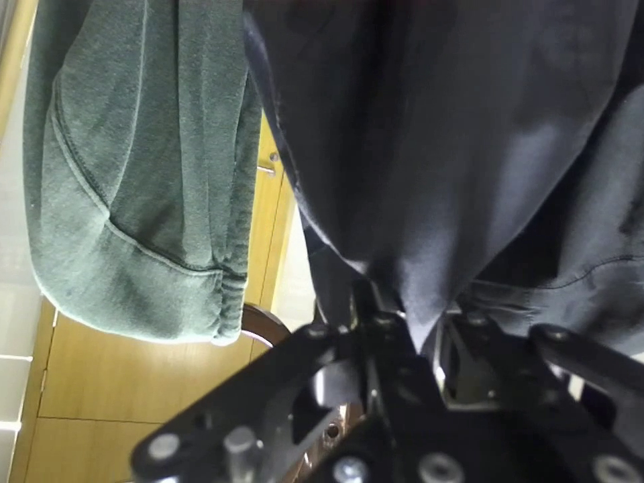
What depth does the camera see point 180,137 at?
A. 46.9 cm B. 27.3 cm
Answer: B
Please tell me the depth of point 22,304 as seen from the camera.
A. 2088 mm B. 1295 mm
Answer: A
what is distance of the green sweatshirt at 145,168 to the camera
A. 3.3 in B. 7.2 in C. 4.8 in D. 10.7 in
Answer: D
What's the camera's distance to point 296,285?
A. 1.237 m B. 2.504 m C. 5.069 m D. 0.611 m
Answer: B
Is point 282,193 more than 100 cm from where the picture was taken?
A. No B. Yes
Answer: B
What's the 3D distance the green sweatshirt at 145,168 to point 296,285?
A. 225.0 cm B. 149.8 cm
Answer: A
